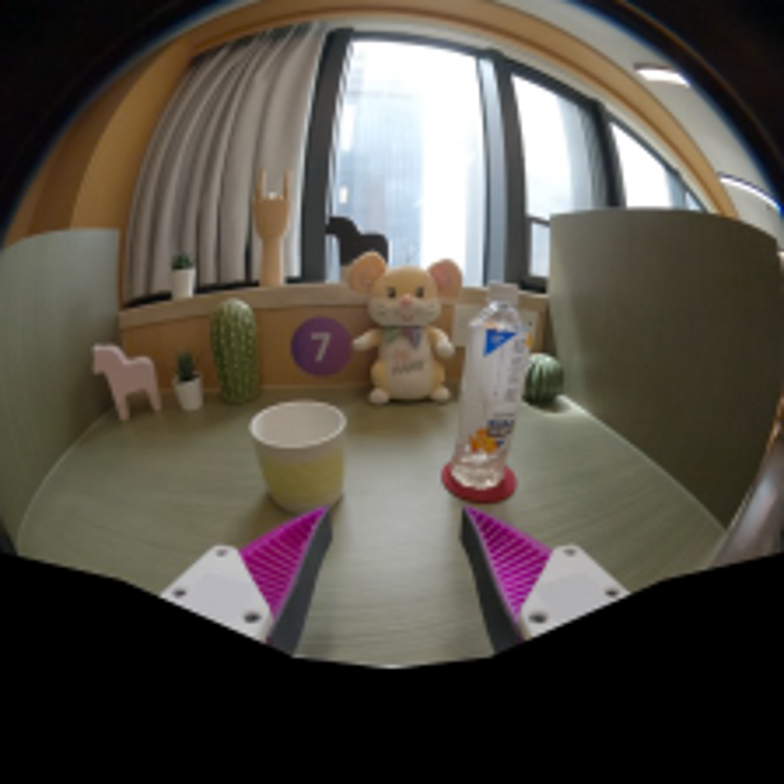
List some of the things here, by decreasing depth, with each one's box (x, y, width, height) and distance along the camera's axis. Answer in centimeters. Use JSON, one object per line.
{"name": "purple round sign", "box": [290, 318, 64, 56], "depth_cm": 57.8}
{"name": "black horse figurine", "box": [326, 217, 62, 53], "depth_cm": 57.6}
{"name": "wooden hand figurine", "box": [252, 172, 38, 115], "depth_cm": 54.0}
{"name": "round green cactus", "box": [525, 354, 39, 48], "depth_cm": 52.5}
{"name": "small potted cactus", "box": [172, 252, 24, 49], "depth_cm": 48.1}
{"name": "plush mouse toy", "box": [346, 252, 116, 154], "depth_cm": 46.8}
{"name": "small potted cactus", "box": [172, 350, 31, 60], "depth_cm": 46.5}
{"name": "tall green cactus", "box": [210, 298, 49, 108], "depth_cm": 45.3}
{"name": "red round coaster", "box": [441, 462, 77, 42], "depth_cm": 30.9}
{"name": "clear plastic bottle", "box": [452, 284, 76, 206], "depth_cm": 26.0}
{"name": "yellow paper cup", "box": [248, 402, 98, 109], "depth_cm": 24.2}

